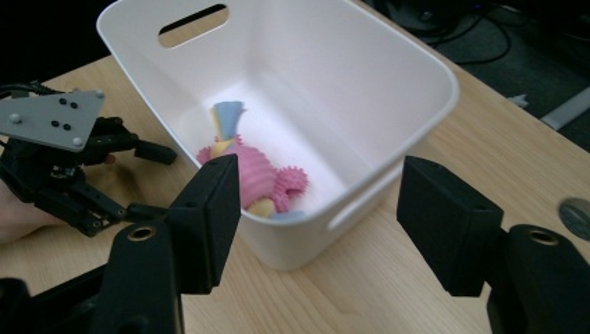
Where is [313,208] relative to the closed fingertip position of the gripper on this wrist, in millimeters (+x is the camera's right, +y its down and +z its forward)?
(11, 36, 201)

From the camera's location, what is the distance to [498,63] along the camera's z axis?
1.388m

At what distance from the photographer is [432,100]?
0.232m

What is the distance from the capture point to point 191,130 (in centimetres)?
36.7

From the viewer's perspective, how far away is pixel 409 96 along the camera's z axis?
25.4cm

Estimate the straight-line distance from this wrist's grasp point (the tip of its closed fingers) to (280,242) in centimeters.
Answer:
8.6

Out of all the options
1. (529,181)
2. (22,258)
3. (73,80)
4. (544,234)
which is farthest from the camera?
(73,80)

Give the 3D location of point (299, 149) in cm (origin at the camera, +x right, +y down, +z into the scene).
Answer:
(0.6, -2.0, 35.0)

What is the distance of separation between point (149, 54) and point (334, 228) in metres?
0.256

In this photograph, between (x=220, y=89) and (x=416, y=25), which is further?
(x=416, y=25)

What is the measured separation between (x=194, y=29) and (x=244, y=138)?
0.236 meters

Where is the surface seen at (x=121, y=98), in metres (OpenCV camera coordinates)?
(-0.232, -0.092, 0.404)

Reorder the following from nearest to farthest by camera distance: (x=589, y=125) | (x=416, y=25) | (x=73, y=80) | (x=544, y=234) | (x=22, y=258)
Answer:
(x=544, y=234) < (x=22, y=258) < (x=73, y=80) < (x=589, y=125) < (x=416, y=25)

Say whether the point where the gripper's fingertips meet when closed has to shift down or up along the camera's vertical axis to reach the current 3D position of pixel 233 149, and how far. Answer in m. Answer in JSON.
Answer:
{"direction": "up", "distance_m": 0.024}

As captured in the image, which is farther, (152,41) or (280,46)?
(280,46)

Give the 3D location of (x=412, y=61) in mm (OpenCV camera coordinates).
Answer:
(93, -83, 238)

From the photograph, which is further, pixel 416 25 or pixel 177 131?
pixel 416 25

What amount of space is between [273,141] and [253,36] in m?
0.134

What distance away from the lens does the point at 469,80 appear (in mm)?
418

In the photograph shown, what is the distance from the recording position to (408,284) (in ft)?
0.913

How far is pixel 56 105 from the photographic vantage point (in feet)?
0.726

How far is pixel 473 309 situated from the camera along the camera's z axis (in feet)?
0.874

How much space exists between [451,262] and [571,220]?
1.132ft

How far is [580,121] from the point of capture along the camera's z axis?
1193 mm

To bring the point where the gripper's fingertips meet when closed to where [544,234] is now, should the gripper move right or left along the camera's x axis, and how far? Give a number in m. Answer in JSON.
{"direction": "right", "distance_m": 0.046}

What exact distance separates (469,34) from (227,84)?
5.149 ft

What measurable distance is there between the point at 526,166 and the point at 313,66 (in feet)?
0.883
